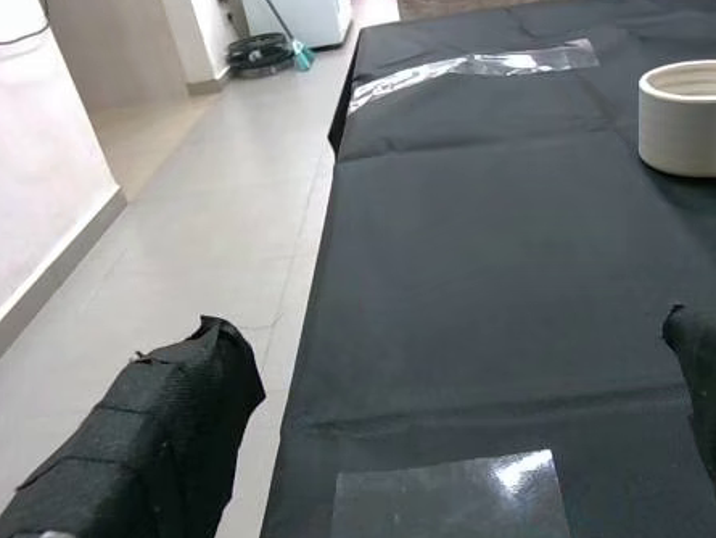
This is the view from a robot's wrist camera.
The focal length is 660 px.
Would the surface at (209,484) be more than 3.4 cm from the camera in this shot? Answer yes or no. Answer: yes
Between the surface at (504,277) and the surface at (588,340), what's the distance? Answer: 4.8 cm
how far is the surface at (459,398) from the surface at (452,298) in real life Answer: 5.4 cm
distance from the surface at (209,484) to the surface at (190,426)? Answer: 1.0 cm
